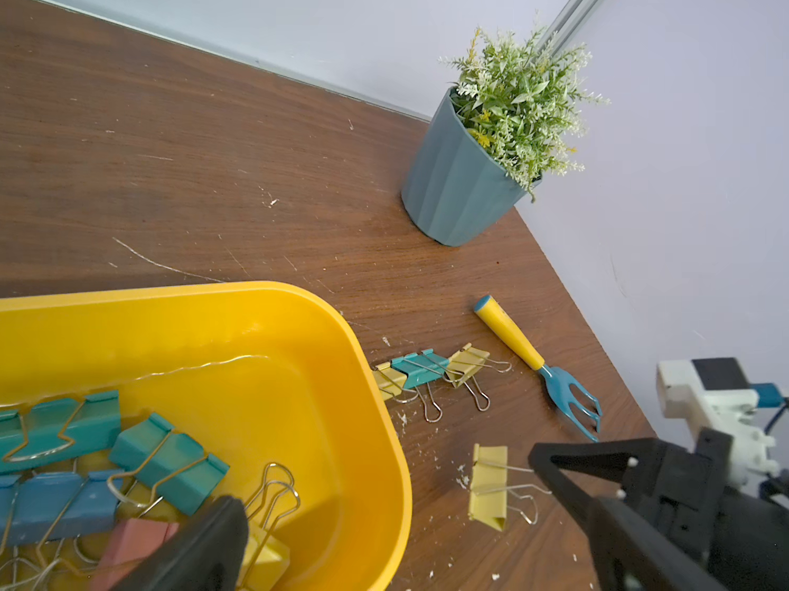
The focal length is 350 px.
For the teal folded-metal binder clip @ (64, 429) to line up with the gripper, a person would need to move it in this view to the right.
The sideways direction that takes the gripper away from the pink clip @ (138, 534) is right.
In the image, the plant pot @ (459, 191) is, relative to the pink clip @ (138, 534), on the right.
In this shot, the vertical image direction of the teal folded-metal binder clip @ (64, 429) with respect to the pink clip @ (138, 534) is up.
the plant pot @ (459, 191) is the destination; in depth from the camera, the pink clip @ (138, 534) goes farther
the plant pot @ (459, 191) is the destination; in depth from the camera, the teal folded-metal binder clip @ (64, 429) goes farther
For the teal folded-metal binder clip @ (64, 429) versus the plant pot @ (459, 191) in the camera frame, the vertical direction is down.
